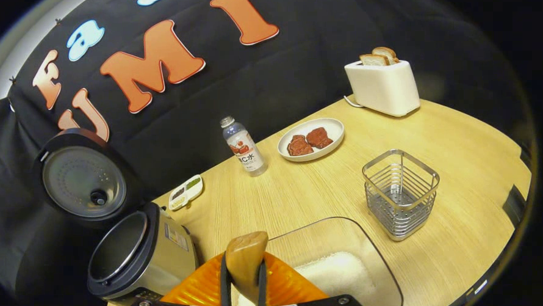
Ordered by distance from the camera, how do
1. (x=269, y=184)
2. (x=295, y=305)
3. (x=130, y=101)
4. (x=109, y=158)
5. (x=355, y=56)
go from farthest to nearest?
(x=355, y=56)
(x=130, y=101)
(x=269, y=184)
(x=109, y=158)
(x=295, y=305)

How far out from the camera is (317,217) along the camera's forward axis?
13.09 inches

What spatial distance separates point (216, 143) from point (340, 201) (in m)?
0.57

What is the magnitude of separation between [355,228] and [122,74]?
0.89 meters

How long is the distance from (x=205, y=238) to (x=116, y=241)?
21.6 cm

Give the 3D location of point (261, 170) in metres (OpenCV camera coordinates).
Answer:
(-0.028, 0.057, 0.555)

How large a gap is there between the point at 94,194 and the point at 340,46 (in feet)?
3.22

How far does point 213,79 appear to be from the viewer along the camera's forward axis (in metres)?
0.65

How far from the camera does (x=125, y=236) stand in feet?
0.89

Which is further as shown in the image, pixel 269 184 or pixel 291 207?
pixel 269 184

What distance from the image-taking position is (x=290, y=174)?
0.49m

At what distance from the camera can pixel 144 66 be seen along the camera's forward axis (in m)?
0.55

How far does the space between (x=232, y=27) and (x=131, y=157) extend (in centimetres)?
74.7

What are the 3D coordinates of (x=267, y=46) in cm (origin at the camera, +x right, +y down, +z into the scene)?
(0.2, -45.0, 62.5)

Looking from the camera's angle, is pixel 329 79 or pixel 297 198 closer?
pixel 297 198

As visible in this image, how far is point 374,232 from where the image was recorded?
0.25 metres

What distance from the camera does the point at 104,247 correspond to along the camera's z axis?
0.846ft

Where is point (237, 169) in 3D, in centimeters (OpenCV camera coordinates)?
(-11.7, 6.4, 65.5)

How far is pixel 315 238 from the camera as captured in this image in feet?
0.95

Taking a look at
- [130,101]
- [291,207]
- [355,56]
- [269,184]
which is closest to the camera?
[291,207]

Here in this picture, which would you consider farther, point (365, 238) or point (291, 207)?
point (291, 207)

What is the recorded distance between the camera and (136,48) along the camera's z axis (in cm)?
50.5

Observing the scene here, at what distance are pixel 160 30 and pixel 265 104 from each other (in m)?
0.53
